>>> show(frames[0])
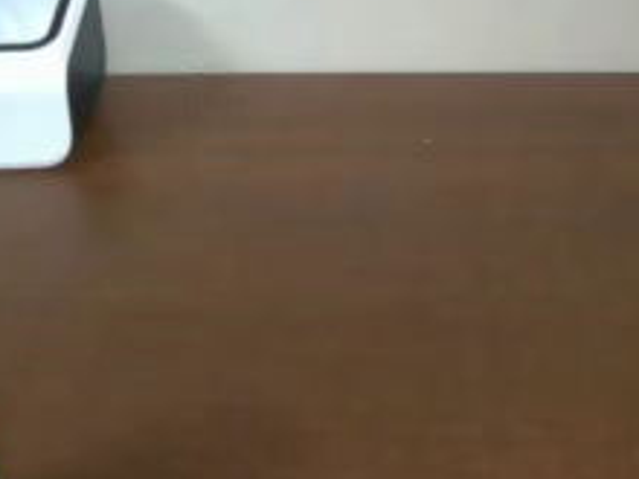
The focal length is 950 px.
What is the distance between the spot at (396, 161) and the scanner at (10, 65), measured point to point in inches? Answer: 8.5 in.
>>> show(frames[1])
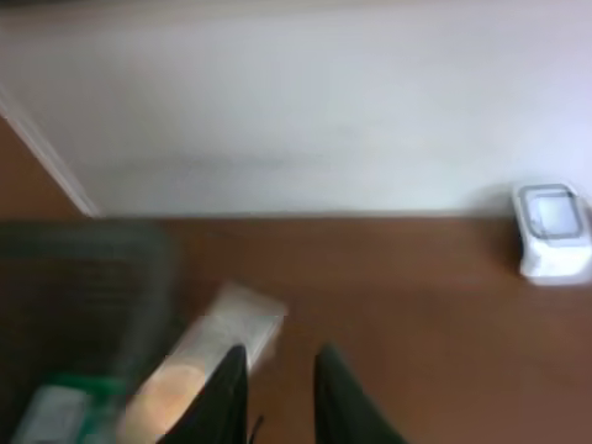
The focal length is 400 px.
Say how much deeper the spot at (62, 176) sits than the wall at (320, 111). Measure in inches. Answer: 5.8 in.
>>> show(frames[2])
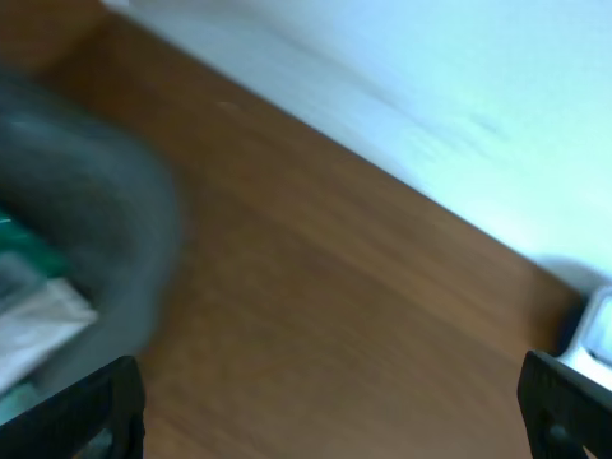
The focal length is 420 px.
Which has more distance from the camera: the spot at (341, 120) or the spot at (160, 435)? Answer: The spot at (341, 120).
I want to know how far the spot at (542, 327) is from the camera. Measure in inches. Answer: 22.0 in.
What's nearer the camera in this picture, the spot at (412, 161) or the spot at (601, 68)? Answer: The spot at (601, 68).
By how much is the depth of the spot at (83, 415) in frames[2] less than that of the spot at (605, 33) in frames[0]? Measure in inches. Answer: 20.4 in.
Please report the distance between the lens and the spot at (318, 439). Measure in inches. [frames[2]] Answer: 18.3 in.
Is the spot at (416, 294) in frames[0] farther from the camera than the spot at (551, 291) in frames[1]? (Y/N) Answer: N.
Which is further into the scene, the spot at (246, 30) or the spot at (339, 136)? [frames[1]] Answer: The spot at (339, 136).
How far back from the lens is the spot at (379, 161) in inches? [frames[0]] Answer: 20.5 in.
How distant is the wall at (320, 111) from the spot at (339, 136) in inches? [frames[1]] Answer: 2.1 in.
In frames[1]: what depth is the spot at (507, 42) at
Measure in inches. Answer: 19.2 in.
